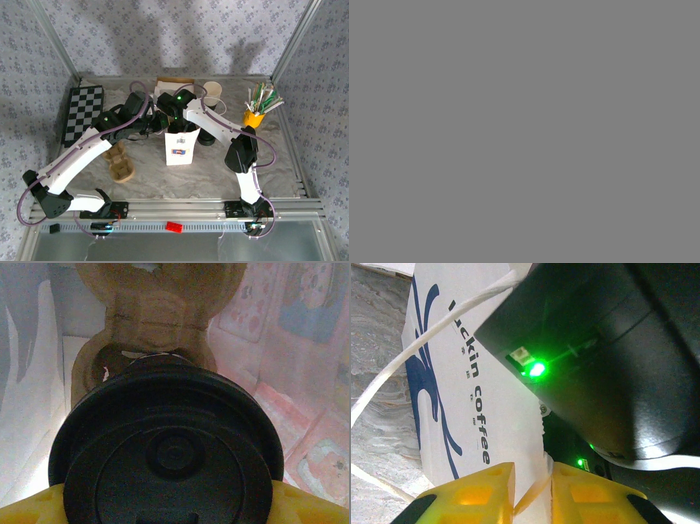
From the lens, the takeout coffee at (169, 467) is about 7.5 cm away.
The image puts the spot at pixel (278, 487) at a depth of 8.1 cm.
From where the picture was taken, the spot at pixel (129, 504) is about 7.7 cm away.
